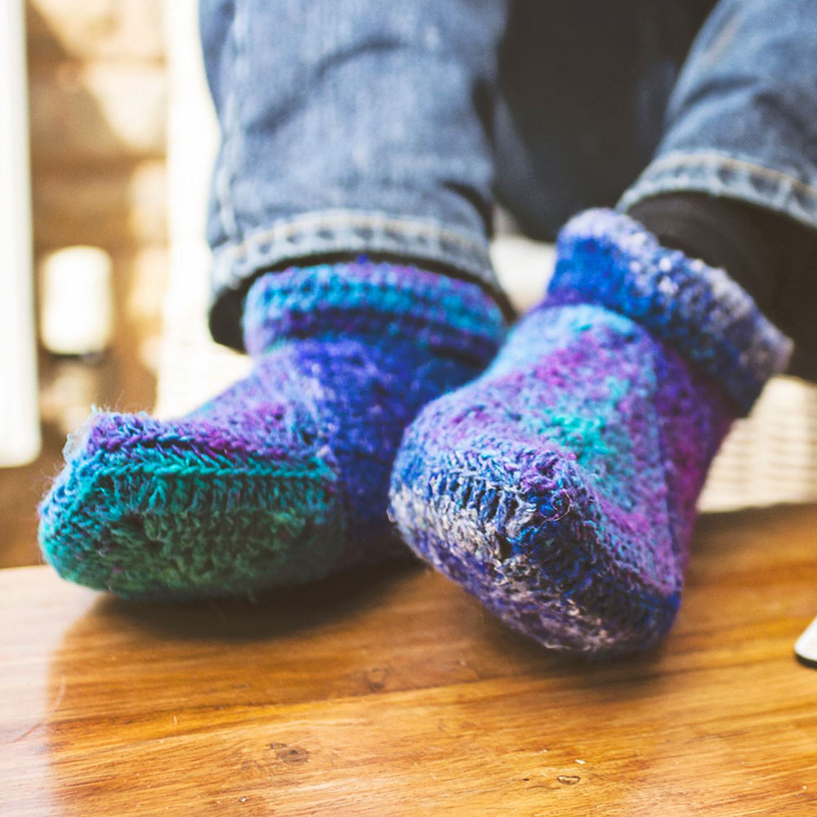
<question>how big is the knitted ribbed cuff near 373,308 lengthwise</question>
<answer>I'd put the knitted ribbed cuff near 373,308 at 103 millimeters.</answer>
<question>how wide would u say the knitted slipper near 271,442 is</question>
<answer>105 millimeters, roughly.</answer>
